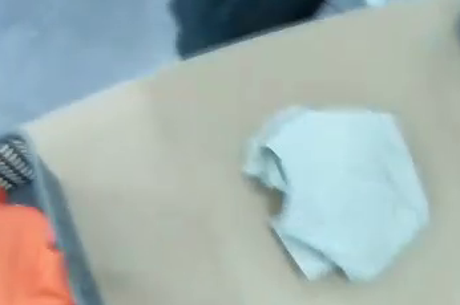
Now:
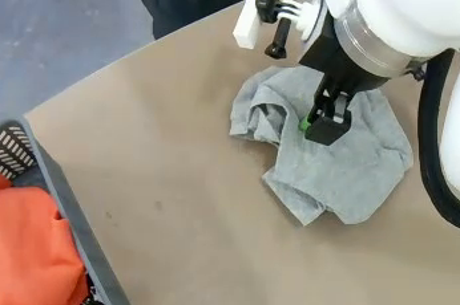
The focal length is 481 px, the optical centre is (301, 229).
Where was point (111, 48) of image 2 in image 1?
[129, 51]
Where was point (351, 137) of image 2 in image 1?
[367, 190]
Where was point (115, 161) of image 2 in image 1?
[118, 185]
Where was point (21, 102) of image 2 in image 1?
[31, 97]
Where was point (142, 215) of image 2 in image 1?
[141, 246]
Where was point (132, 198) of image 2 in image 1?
[132, 227]
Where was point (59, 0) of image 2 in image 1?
out of view
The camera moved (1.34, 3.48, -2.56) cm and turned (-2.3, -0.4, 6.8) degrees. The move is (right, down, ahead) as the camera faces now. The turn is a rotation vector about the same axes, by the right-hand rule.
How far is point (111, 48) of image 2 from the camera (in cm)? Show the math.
Same point in image 1: (129, 51)
Lens distortion: too large to triangulate
Depth by eye ≈ 142.1 cm
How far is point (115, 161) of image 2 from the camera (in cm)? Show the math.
Same point in image 1: (118, 185)
Lens distortion: too large to triangulate
Depth by eye ≈ 52.8 cm
